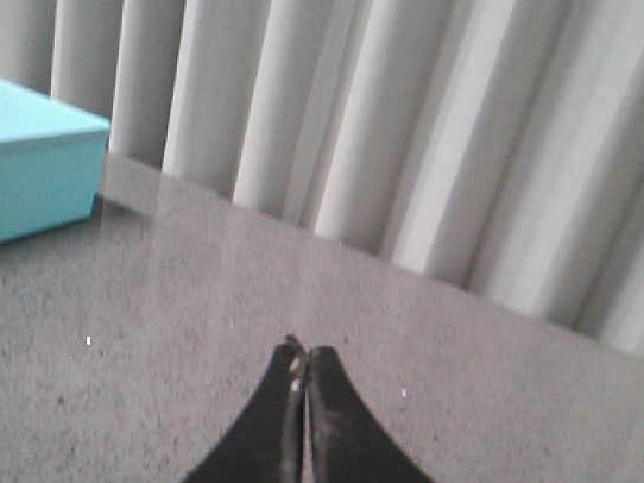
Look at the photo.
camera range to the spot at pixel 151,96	0.803 m
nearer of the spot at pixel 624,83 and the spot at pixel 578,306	the spot at pixel 624,83
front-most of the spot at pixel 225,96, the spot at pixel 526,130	the spot at pixel 526,130
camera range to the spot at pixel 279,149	0.743 m
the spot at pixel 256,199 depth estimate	0.769 m
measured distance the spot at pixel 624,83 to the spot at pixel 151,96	0.581 m
